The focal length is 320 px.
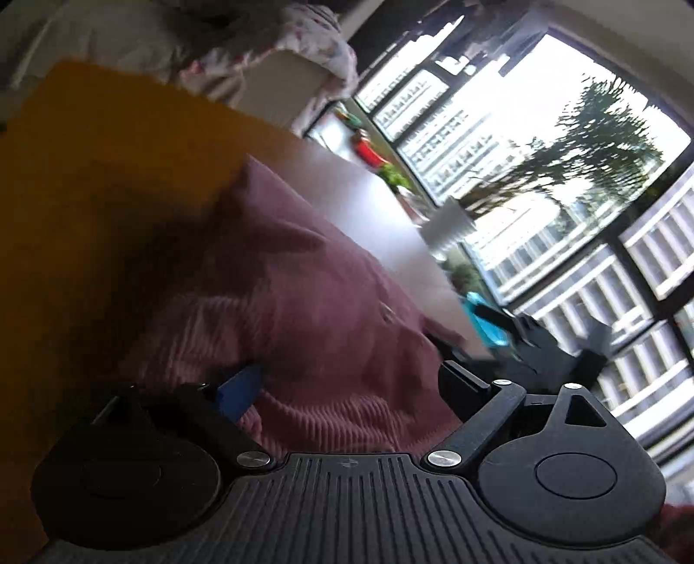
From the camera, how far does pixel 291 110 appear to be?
855 millimetres

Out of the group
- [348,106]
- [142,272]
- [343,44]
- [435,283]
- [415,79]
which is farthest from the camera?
[348,106]

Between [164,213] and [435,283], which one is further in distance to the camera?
[435,283]

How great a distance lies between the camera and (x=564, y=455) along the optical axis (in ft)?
0.166

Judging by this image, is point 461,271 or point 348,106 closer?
point 461,271

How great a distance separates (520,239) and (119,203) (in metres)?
2.328

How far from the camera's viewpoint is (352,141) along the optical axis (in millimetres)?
2896

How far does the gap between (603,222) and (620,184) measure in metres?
0.286

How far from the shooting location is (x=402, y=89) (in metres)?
3.048

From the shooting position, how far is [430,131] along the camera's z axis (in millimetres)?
2742

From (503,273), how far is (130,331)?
2.335m

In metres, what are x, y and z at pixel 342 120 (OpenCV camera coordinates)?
(-0.065, -1.802, 3.189)

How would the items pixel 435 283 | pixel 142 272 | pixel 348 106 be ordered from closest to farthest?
1. pixel 142 272
2. pixel 435 283
3. pixel 348 106

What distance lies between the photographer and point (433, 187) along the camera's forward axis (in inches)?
105.10

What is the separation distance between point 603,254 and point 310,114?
1.972 m

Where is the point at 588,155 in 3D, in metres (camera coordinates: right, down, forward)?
(1.552, -0.856, 1.548)

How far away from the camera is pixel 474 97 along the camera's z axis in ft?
7.786

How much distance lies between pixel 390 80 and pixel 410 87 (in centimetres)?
38.3

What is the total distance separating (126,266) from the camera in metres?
0.140

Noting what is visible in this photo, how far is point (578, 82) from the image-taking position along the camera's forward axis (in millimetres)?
1552

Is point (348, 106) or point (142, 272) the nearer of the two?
point (142, 272)

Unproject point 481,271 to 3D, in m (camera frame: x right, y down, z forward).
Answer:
(0.931, -0.115, 2.156)

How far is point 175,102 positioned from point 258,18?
65.0 cm
